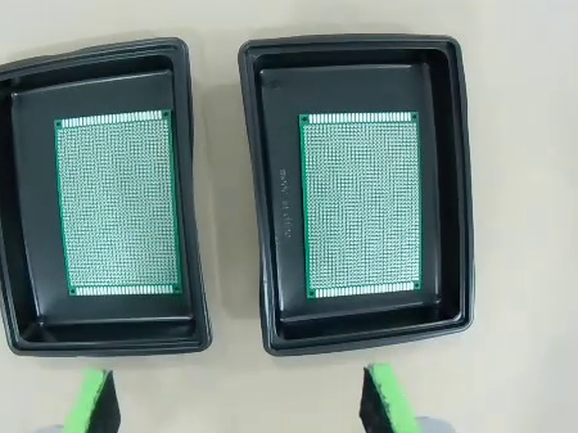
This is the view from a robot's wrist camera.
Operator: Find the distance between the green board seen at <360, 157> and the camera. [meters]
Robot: 0.289 meters
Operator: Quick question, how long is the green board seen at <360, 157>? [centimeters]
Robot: 12.0 centimeters
